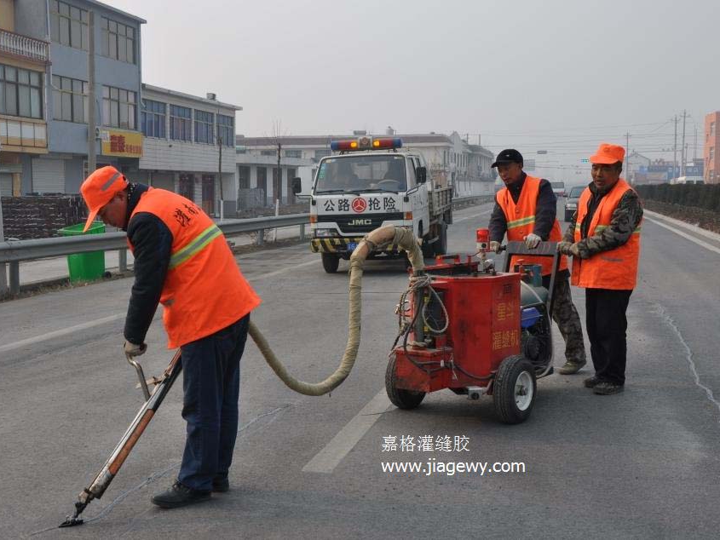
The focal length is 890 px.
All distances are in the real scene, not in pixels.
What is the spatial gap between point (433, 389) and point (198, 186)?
52925 millimetres

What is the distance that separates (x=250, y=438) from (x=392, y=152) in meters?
11.4

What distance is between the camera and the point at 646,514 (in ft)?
14.4

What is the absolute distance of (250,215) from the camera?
182 ft

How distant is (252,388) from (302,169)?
56.6 meters

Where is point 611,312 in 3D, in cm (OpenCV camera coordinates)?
(195, 33, 687)

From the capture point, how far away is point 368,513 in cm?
444

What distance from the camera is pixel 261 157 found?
6541cm

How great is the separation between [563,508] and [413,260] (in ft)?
6.56

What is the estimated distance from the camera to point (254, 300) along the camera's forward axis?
474 cm

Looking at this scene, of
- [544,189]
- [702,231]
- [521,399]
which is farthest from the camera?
[702,231]

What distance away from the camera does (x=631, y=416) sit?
20.4 ft

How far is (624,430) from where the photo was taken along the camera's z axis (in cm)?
587

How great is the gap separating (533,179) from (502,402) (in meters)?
2.28

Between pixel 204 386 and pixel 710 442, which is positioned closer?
pixel 204 386

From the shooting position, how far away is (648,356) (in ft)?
27.4

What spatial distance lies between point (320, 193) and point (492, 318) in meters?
10.8

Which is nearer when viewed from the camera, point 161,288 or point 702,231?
point 161,288

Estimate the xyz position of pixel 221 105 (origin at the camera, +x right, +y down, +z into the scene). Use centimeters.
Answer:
(-920, -1092, 5880)

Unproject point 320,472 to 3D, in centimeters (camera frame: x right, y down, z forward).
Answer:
(-22, 116, 507)

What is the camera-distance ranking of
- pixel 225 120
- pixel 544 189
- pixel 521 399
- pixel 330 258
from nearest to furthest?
pixel 521 399
pixel 544 189
pixel 330 258
pixel 225 120

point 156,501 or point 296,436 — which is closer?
point 156,501

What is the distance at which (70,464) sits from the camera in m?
5.28
